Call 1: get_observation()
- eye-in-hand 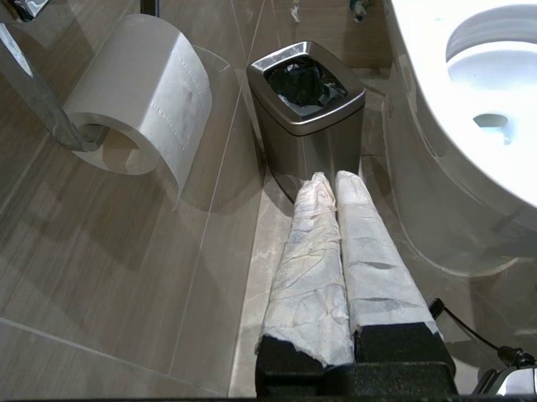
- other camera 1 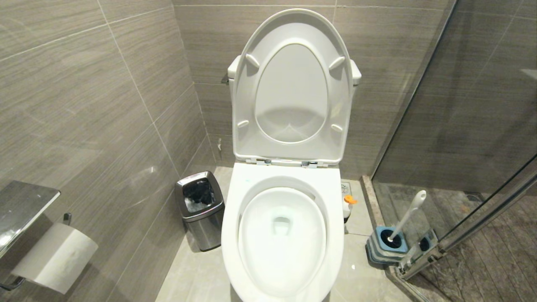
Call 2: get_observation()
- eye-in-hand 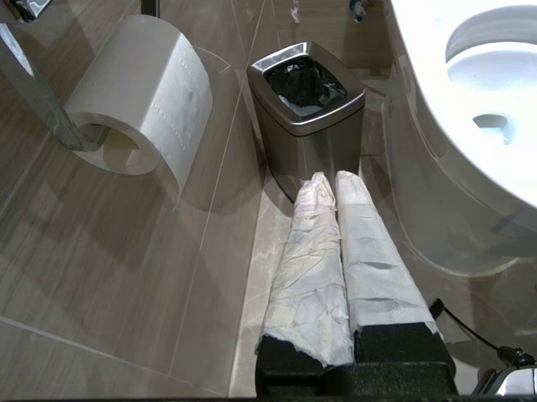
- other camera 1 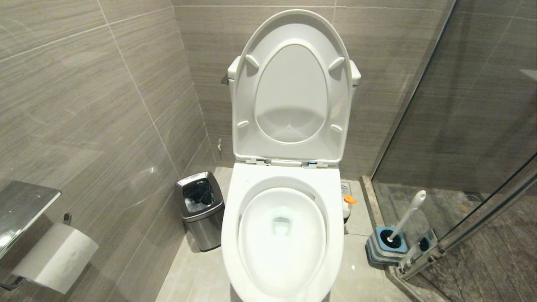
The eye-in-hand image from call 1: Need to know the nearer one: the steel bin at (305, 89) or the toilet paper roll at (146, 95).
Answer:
the toilet paper roll
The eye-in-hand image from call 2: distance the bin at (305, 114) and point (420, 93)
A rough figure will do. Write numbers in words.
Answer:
two hundred sixty millimetres
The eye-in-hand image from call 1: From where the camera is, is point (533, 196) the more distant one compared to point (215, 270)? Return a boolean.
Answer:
false
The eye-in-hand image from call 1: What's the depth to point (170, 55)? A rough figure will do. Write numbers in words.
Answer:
two hundred sixty-nine millimetres
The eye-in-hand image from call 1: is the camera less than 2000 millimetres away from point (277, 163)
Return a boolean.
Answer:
true
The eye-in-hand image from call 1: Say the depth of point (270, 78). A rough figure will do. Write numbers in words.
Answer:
seven hundred fifty-five millimetres
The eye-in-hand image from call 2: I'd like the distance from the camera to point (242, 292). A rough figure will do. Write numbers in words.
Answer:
seven hundred seventy-six millimetres
